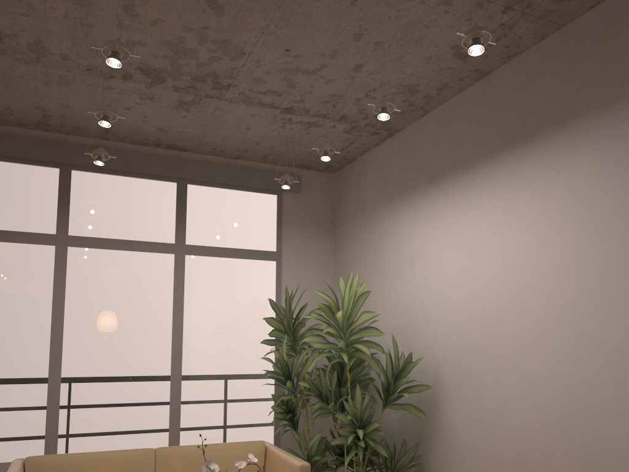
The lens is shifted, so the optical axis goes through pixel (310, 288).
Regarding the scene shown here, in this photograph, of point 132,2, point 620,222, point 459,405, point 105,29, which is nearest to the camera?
point 620,222

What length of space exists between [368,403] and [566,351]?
1.42m

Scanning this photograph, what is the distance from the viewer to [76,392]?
4673 mm

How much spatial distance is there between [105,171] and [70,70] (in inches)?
52.0

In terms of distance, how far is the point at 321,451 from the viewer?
4.58 meters

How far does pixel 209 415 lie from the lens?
511 cm

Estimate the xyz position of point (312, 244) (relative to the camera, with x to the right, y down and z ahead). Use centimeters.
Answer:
(2, -46, 570)

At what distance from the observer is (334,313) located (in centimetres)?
395

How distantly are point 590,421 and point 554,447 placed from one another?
297 mm

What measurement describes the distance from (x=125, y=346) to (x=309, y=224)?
87.0 inches

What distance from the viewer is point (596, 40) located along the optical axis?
9.60ft

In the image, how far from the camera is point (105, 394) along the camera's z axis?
4.76 m

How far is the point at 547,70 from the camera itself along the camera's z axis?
127 inches

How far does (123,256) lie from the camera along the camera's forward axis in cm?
493

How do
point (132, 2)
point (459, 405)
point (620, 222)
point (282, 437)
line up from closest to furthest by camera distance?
point (620, 222), point (132, 2), point (459, 405), point (282, 437)

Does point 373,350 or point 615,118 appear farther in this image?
point 373,350

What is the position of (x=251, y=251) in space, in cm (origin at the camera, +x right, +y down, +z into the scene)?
(-59, -37, 541)

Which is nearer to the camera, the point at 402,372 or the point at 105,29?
the point at 105,29

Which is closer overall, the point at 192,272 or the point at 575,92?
the point at 575,92

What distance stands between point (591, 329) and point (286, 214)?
11.1 feet

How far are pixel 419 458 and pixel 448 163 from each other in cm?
223

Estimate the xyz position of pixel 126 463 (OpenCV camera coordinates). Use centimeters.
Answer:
(-124, 117, 363)

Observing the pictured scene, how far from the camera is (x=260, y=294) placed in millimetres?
5417
